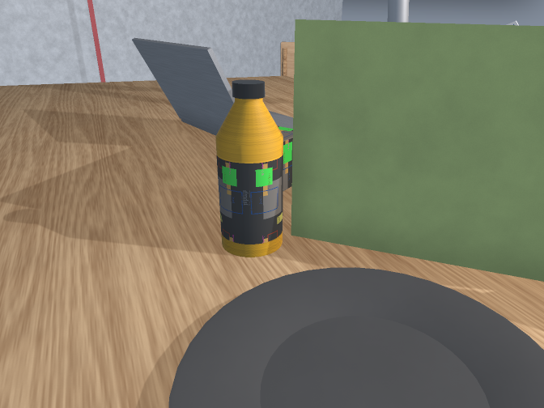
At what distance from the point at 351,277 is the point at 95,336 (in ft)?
0.69

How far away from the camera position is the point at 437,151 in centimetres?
36.3

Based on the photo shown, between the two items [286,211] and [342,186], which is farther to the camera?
[286,211]

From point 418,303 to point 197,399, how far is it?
7.32 inches

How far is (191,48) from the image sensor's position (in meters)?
0.65

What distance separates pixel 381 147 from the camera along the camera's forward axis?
0.38m

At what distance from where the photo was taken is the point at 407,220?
1.308ft

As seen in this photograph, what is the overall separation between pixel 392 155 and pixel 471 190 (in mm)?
79

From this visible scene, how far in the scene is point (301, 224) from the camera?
0.45 meters

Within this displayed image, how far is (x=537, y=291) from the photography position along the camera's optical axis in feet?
1.17

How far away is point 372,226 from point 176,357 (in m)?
0.23

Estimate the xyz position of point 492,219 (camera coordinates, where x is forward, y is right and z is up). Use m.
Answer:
(0.367, 0.205, -0.015)

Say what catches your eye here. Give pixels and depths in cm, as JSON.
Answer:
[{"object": "bottle", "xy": [250, 174], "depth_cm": 37.9}]

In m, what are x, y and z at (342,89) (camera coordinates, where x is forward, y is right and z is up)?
(0.374, 0.065, 0.106)

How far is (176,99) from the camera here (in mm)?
881

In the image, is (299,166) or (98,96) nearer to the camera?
(299,166)

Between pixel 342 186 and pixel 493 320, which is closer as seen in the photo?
pixel 493 320

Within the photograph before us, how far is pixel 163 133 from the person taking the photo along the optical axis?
854 millimetres
